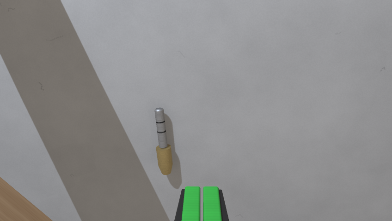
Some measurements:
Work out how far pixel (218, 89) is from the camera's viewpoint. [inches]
7.3 in
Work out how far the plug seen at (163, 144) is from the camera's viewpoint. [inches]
7.6 in
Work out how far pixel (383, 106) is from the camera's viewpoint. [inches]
7.2 in
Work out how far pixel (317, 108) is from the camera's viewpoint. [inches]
7.3 in
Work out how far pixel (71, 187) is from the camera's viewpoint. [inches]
8.6 in
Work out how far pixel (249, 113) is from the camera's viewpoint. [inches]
7.5 in
